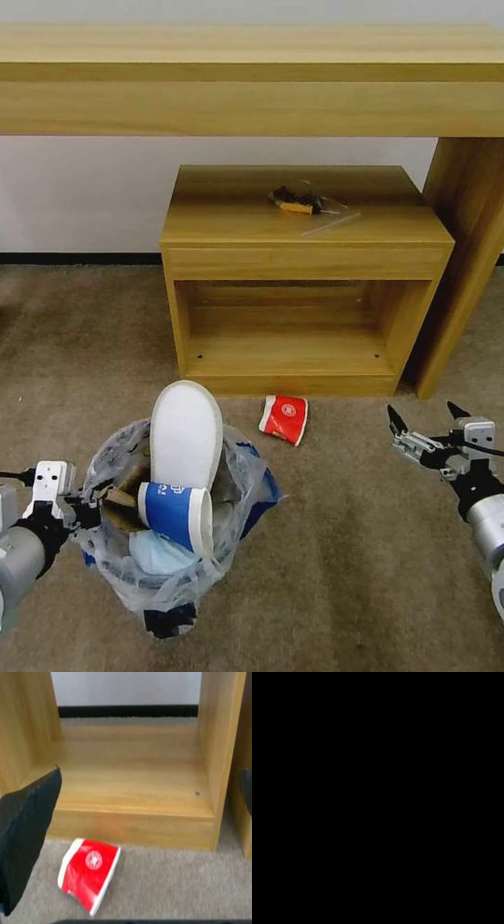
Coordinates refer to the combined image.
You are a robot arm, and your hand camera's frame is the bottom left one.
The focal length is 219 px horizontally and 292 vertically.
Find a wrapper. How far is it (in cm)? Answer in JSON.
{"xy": [90, 872], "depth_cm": 50.7}
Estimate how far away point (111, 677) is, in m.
1.093
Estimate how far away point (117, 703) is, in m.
1.152
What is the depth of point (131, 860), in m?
0.595
